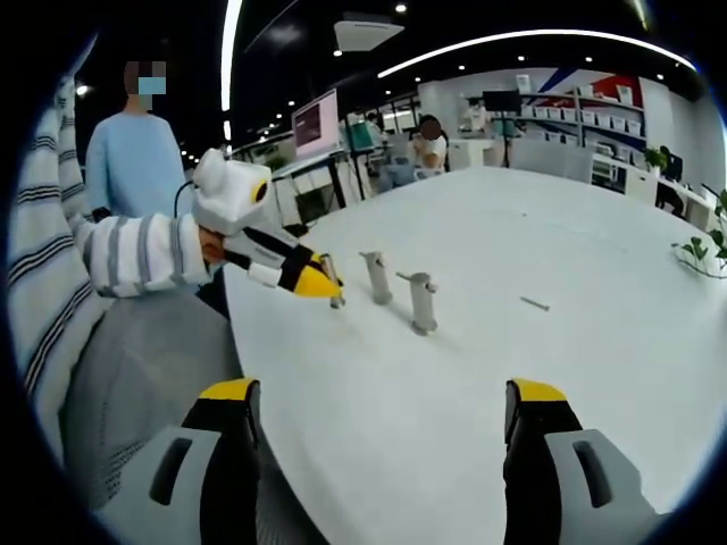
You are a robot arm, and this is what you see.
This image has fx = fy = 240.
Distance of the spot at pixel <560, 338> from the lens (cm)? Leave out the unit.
18.7
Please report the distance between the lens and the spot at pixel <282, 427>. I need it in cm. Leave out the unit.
17.4
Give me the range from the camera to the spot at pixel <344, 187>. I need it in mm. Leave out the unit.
2090
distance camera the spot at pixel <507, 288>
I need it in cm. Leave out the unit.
27.1
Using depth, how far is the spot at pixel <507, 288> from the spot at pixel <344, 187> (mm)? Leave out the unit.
2050
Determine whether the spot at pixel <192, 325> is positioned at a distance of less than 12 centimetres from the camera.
no
